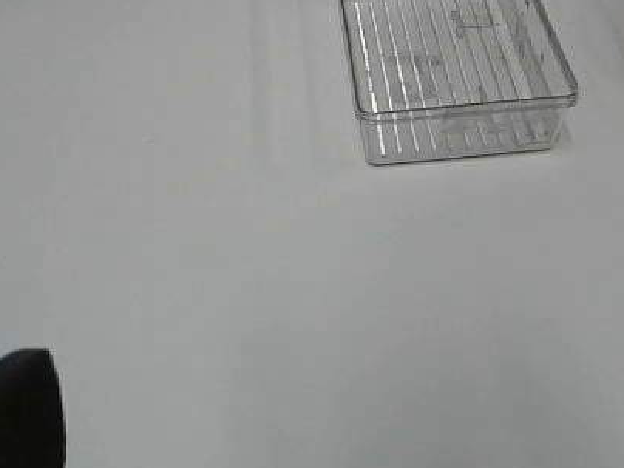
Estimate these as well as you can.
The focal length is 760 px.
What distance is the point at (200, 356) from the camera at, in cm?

About 40.2 cm.

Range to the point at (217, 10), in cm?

Looks like 58.2 cm.

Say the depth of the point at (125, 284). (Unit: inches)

Looks like 17.0 in.

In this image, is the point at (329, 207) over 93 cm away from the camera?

no

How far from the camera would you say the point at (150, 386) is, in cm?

The point at (150, 386) sits about 39.3 cm away.

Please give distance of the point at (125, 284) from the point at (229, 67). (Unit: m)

I get 0.188 m.

